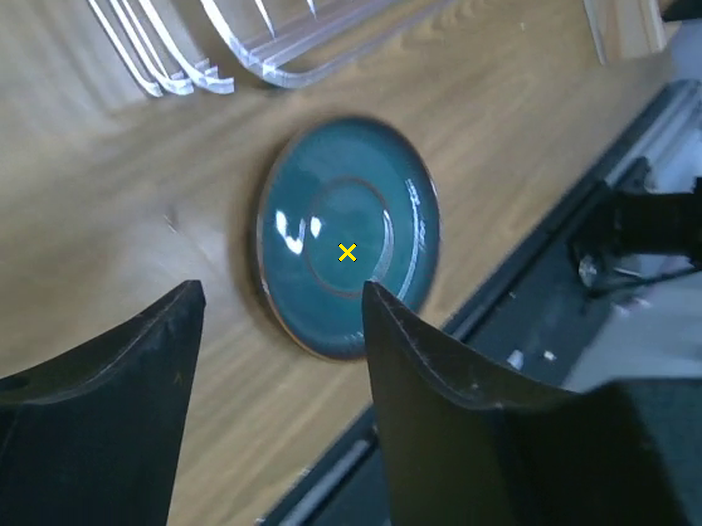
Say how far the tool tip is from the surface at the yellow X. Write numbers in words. one hundred forty-one millimetres
